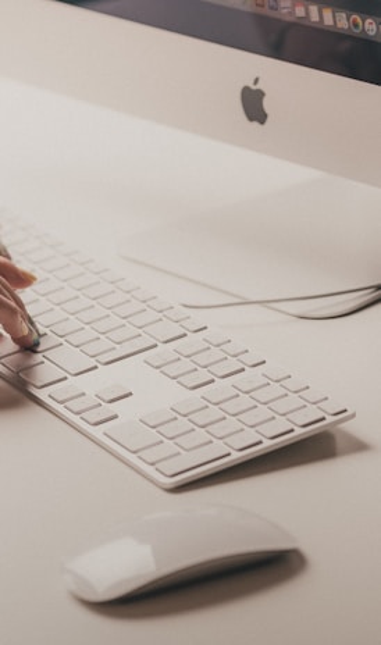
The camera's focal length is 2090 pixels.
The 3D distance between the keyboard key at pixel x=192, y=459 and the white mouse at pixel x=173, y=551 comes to 0.1m.
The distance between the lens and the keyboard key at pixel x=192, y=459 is 1.0m.
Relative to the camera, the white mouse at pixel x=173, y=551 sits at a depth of 0.9m.
